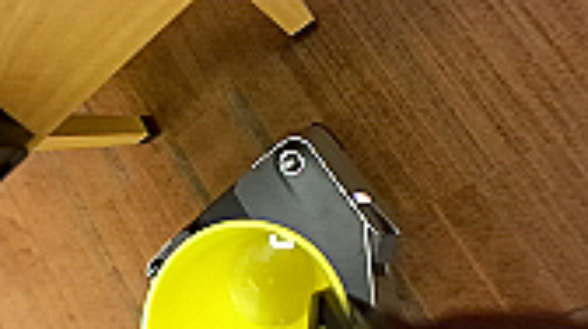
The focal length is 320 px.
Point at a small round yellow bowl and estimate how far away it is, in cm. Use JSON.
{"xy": [239, 278], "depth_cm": 17.2}
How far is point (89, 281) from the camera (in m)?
1.468
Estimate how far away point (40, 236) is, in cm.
157.0
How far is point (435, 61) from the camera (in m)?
0.796
